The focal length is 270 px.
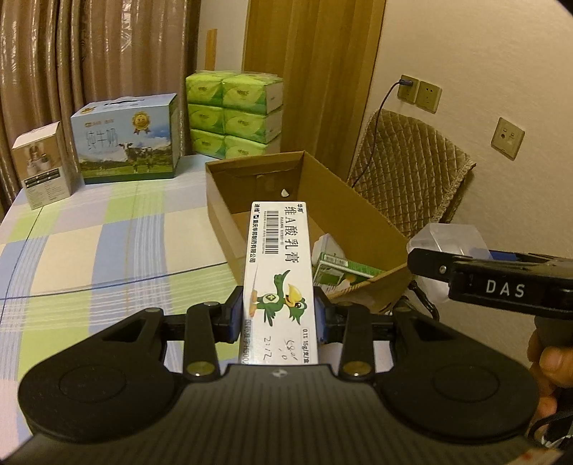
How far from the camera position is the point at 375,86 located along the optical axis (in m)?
0.861

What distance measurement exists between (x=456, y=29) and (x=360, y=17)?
336 millimetres

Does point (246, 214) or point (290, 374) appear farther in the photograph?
point (246, 214)

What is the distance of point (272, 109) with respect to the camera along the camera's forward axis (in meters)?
0.627

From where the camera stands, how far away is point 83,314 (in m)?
0.326

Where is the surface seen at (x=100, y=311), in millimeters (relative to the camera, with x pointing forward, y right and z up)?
(340, -283, -134)

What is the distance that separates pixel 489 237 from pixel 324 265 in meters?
0.586

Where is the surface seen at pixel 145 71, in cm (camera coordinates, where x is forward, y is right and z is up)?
(114.5, -73.2, 85.2)

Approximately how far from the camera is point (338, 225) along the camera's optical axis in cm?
50.0

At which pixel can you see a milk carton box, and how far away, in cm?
[129, 139], 55.7 cm

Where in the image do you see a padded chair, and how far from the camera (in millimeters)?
(405, 171), 774 millimeters

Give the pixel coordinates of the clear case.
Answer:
(448, 237)

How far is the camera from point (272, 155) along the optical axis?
1.681 ft

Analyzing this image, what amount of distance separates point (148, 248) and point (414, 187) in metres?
0.741

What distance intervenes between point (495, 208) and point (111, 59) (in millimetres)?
1769

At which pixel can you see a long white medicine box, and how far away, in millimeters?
(281, 271), 147 millimeters

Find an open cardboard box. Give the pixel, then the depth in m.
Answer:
(358,210), 0.436 m

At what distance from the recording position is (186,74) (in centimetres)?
125.8

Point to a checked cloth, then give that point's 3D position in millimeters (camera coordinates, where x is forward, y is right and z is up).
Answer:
(107, 250), at (439, -330, -44)

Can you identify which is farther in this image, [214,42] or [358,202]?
[214,42]

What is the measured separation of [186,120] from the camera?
0.765 m

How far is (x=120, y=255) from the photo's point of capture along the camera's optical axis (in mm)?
435

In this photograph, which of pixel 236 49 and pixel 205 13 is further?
pixel 205 13
